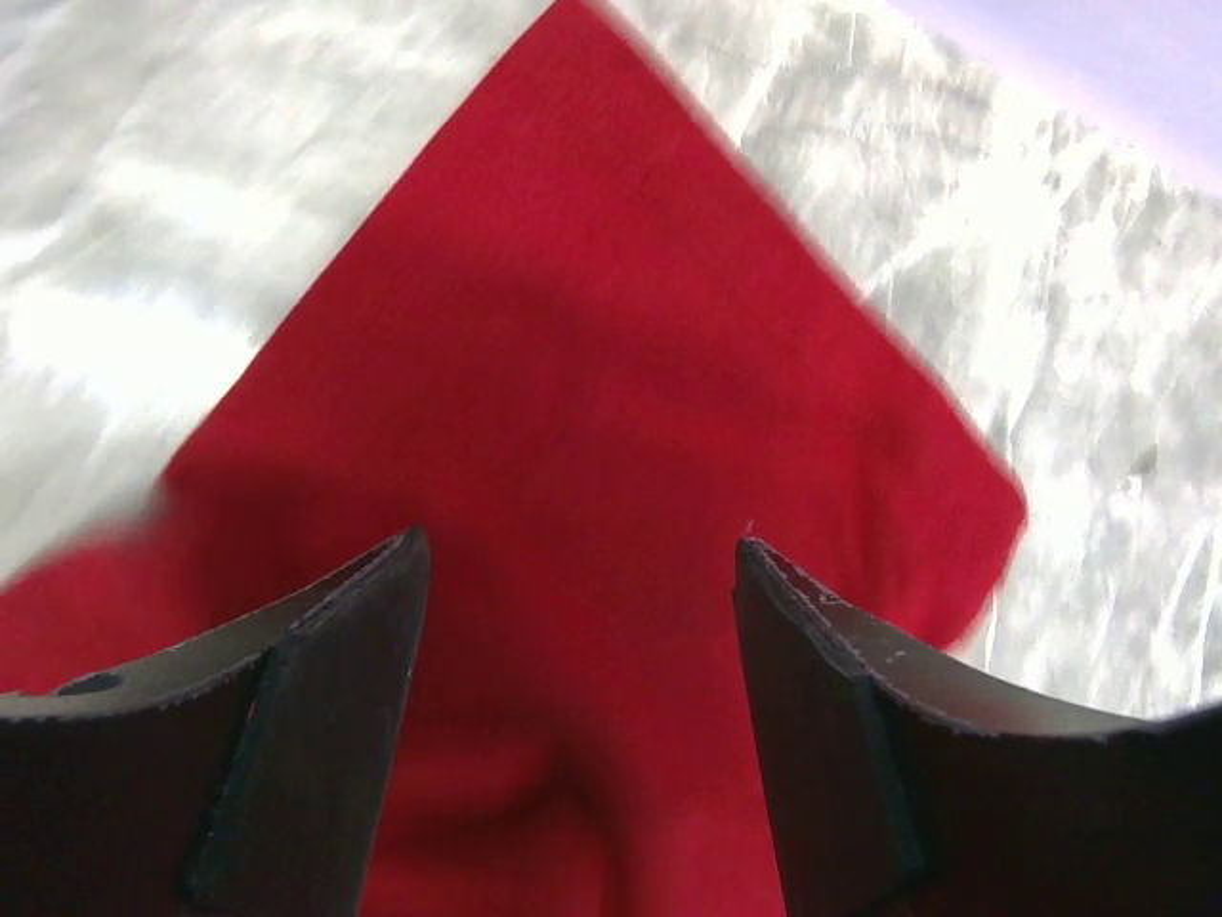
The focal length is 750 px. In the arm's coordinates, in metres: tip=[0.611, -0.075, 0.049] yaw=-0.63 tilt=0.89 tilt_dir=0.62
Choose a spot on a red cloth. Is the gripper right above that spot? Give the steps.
Red cloth: at (575, 362)
Spot straight below the gripper: (553, 539)
Gap right in the picture ≈ 0.004 m
Gap up in the picture ≈ 0.039 m
Picture right, in the arm's axes = (cos(yaw), sin(yaw)) = (cos(-0.63), sin(-0.63)) = (0.808, -0.589)
Picture up, in the arm's axes = (-sin(yaw), cos(yaw)) = (0.589, 0.808)
Move = gap right × picture right + gap up × picture up = 0.004 × (0.808, -0.589) + 0.039 × (0.589, 0.808) = (0.026, 0.029) m
Target = tip + move = (0.611, -0.075) + (0.026, 0.029) = (0.637, -0.046) m
Length of the move = √(0.026² + 0.029²) = 0.039 m
Lined up (within 0.02 m)? 0.039 ≥ 0.02, so no
